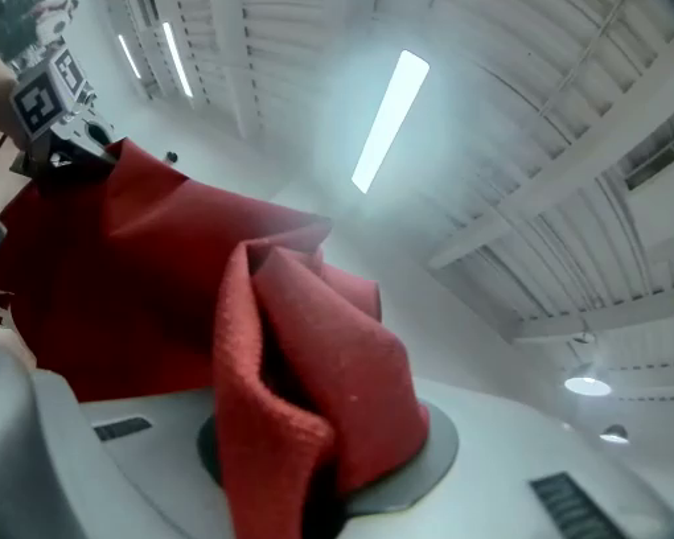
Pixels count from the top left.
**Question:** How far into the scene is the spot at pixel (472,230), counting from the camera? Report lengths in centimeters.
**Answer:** ~182 centimeters

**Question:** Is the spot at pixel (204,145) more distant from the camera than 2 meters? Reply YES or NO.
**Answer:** YES

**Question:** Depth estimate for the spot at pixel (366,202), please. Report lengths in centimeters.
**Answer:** ~280 centimeters

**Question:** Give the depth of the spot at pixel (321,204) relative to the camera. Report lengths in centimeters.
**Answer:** ~253 centimeters

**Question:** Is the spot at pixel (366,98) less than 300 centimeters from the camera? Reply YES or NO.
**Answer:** YES

